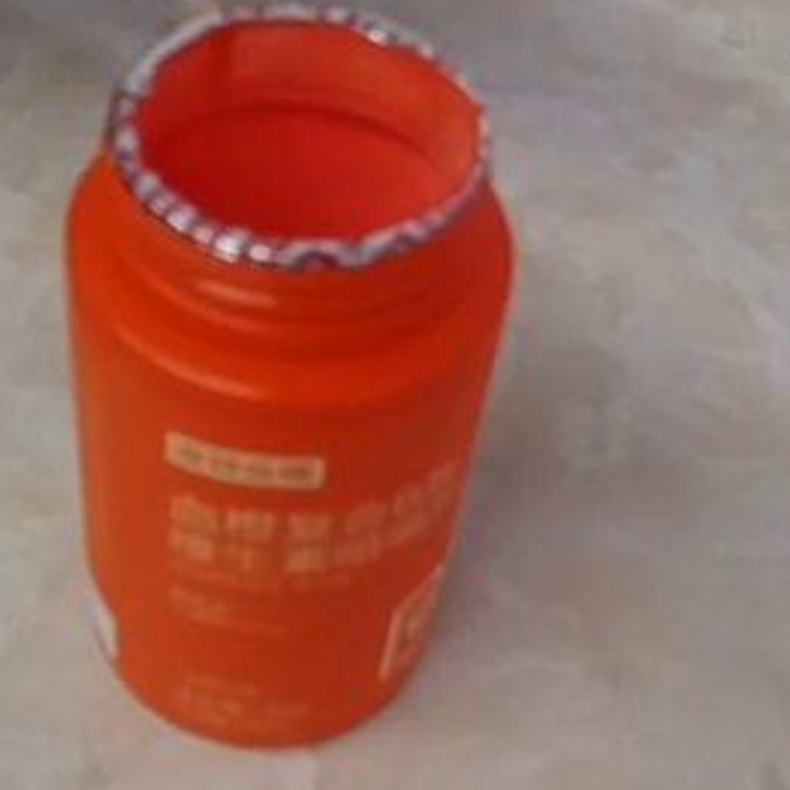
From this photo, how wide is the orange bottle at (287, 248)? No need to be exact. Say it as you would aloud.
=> Two inches
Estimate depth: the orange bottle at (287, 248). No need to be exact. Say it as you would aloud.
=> Six inches
